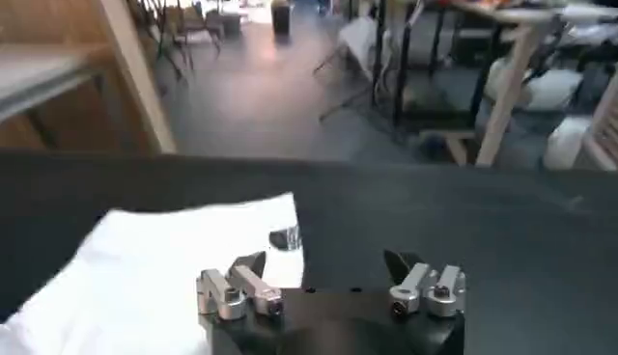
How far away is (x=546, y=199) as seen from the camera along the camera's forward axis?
30.2 cm

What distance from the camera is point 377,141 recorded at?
2092 millimetres

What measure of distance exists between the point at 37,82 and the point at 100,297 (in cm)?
73.2

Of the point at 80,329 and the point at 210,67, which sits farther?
the point at 210,67

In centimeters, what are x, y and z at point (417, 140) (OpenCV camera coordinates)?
(69.7, -26.8, 205.5)

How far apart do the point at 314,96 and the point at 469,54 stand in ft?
6.177

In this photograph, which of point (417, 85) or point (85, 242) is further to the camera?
point (417, 85)

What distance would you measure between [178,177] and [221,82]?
3.100 meters

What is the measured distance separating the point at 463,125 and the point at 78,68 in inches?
84.46

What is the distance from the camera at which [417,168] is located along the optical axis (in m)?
0.352

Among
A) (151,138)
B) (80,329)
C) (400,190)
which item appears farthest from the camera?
(151,138)

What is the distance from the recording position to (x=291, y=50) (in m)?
4.066

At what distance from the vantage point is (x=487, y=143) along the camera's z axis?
1.519m

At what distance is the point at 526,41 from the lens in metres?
1.181

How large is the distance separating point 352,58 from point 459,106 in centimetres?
142.5

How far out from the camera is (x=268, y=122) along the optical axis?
7.922 feet

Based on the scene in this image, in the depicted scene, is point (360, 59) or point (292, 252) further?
point (360, 59)

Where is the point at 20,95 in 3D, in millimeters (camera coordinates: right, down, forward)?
(-625, -184, 670)

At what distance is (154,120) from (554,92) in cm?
252.8

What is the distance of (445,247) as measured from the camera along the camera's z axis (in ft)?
0.846

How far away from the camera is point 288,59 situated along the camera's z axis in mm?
3745

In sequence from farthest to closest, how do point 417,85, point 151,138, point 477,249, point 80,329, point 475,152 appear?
point 417,85
point 475,152
point 151,138
point 477,249
point 80,329

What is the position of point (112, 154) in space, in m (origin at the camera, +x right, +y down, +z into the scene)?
(-0.254, -0.034, 0.400)
